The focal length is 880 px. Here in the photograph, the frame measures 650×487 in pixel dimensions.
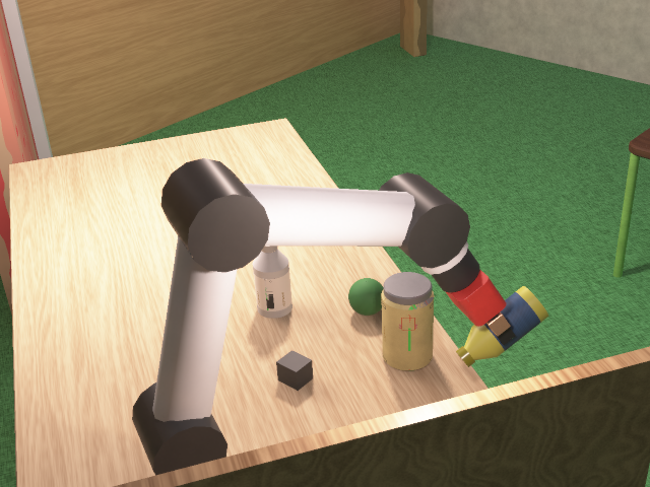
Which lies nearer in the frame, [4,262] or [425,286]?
[425,286]

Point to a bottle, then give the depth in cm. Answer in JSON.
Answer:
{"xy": [520, 323], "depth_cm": 127.0}

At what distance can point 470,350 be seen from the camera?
1.28 meters

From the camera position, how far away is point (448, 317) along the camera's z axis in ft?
8.74

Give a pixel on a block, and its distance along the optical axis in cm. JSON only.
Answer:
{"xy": [295, 370], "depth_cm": 138.3}

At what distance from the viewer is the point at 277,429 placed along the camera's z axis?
1.33 meters

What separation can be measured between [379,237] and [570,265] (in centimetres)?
190.8

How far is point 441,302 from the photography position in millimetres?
2731

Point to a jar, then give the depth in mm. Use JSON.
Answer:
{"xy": [407, 321], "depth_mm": 1370}

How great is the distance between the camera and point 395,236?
1.13 meters

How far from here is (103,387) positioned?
143.1 centimetres

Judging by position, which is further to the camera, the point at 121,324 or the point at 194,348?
the point at 121,324

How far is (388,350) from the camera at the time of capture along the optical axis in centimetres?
142.0

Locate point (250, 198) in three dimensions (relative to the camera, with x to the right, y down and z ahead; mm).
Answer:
(-81, -49, 951)

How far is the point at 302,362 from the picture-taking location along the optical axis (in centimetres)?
140.0

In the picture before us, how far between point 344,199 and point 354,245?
6.6 cm

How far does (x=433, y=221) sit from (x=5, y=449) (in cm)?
158.1

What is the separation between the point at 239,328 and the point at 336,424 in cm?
30.6

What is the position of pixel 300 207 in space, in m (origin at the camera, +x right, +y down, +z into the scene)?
(-0.029, -0.042, 1.032)
